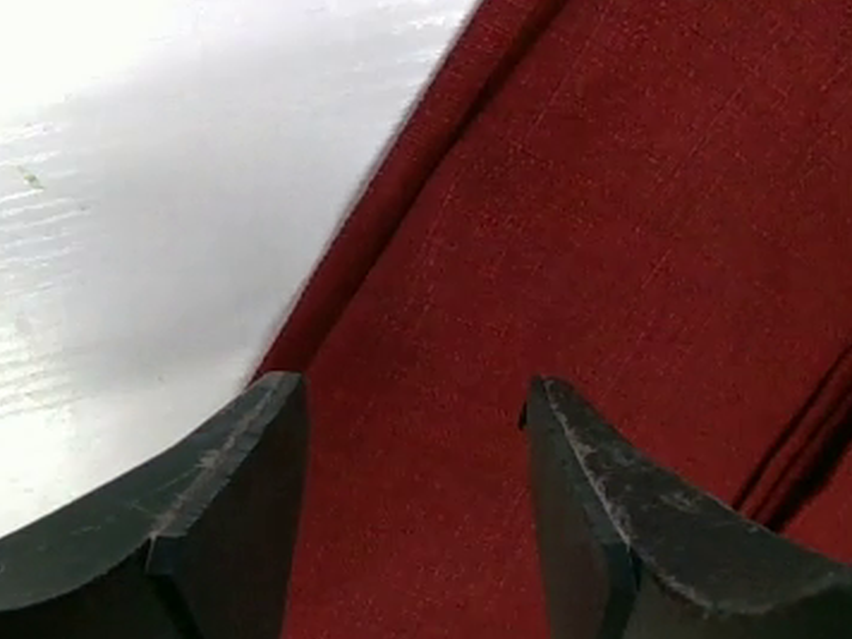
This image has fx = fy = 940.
forward gap from the jaw tips along the gripper's axis to the cloth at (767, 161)	6.2 cm
hand lateral shift for the cloth	Right: 7.2 cm
